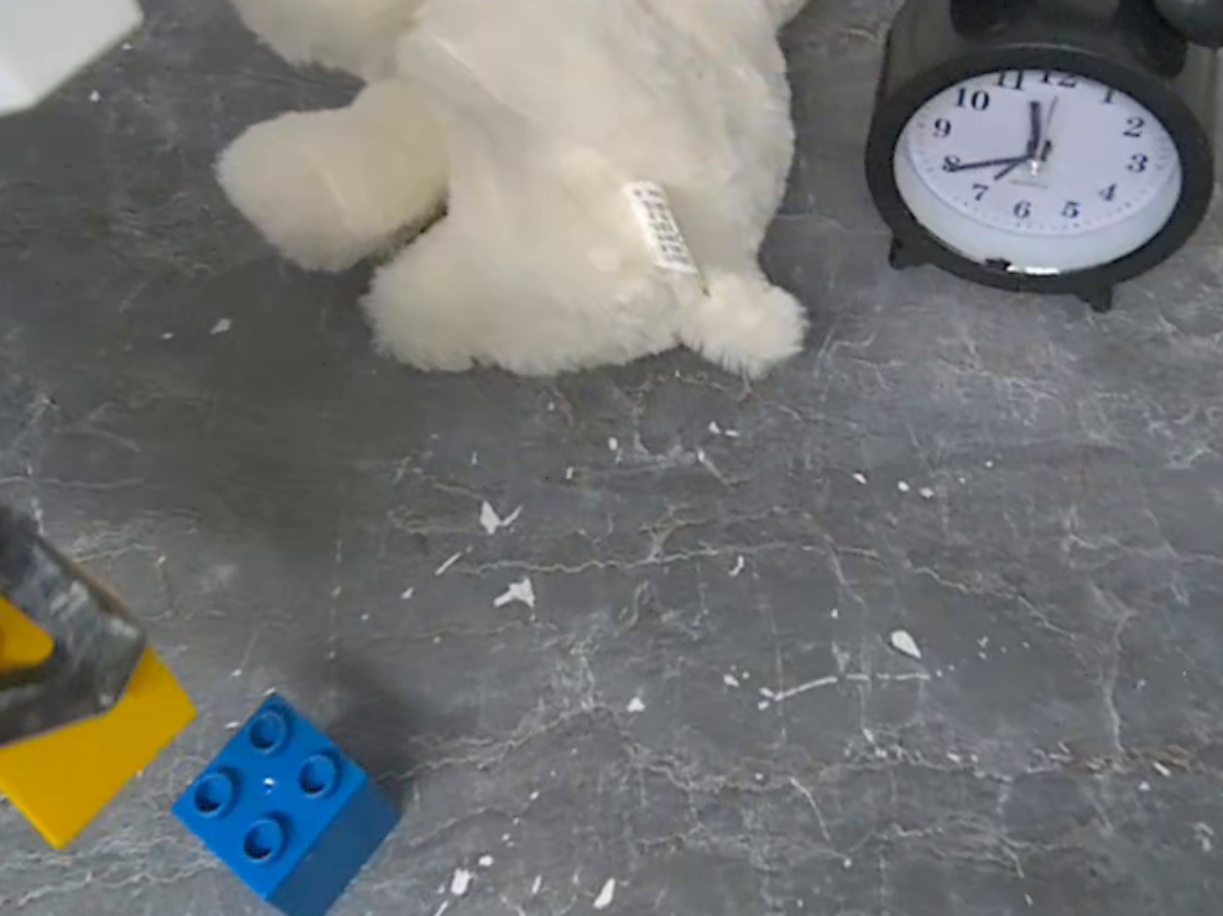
need width of the small blue studded plastic brick @ 278,807
=> 4.1 centimetres
Give me the depth of the small blue studded plastic brick @ 278,807.
=> 27.2 centimetres
